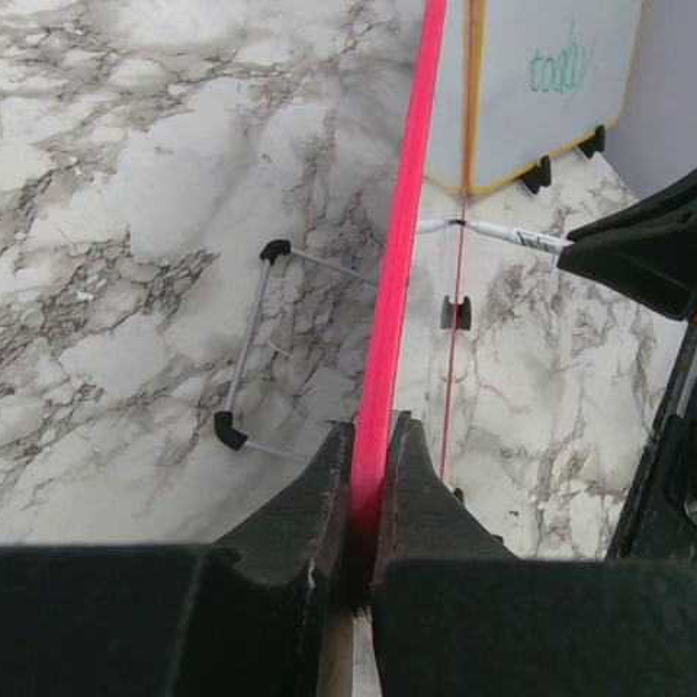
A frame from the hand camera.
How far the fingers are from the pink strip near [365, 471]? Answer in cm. 4.0cm.
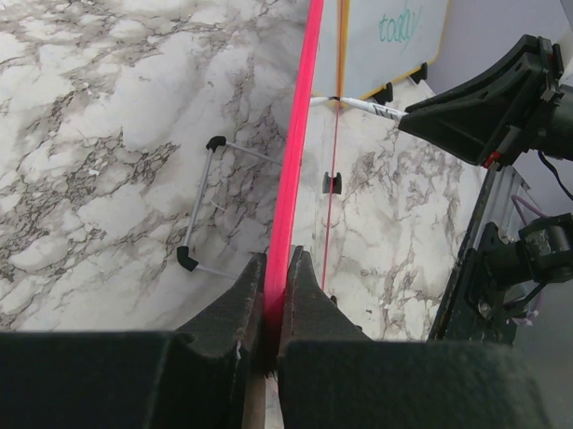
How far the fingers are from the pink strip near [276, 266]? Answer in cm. 3.4cm.
